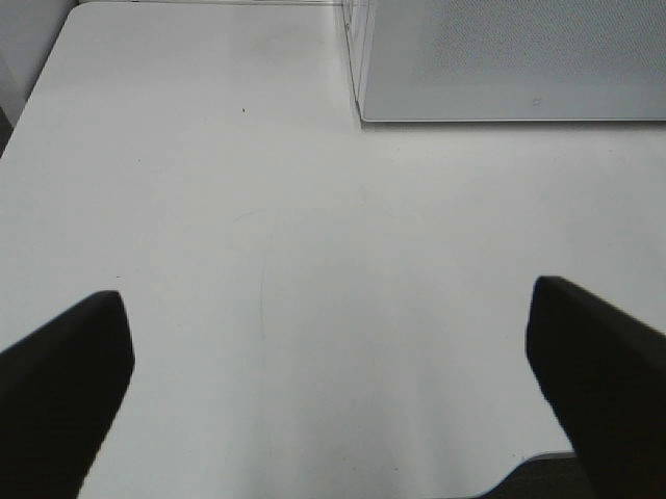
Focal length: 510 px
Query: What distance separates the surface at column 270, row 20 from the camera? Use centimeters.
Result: 67.0
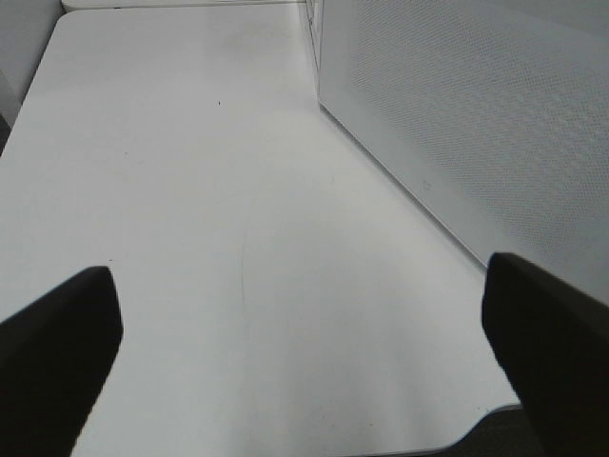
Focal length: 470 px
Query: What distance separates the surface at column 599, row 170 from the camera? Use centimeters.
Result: 27.8
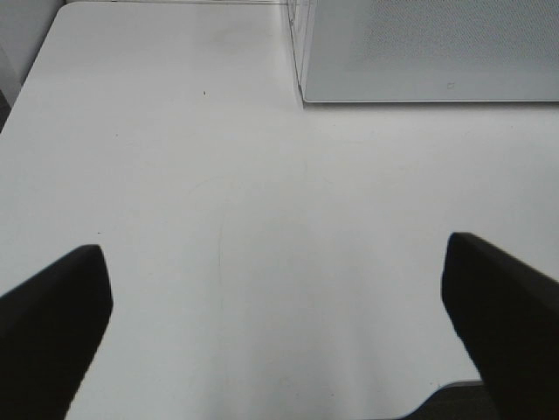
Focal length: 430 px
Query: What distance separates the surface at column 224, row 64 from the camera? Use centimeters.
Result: 59.3
